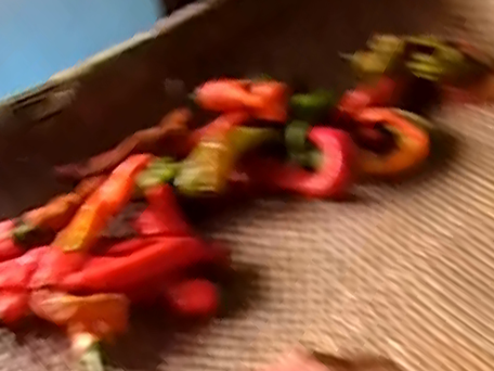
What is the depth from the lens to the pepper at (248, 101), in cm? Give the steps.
Edge pixels: (193, 93), (288, 102)
True size across the view: about 7.7 cm
Size in pixels = sqrt((288 - 193)^2 + (102 - 93)^2) = 95 px
Focal length: about 680 px
Depth = focal length * true size / size in pixels = 680 * 7.7 / 95 = 55.1 cm
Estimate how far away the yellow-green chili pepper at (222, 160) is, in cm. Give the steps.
Edge pixels: (182, 194), (254, 127)
True size across the view: about 7.8 cm
Size in pixels = sqrt((254 - 182)^2 + (194 - 127)^2) = 98 px
Depth = focal length * true size / size in pixels = 680 * 7.8 / 98 = 54.1 cm
